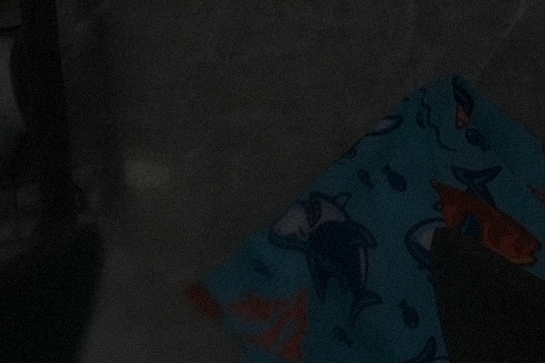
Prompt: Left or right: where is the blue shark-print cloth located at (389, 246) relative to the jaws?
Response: Hmm, right.

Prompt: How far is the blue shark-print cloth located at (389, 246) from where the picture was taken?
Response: 34.6 cm from the camera.

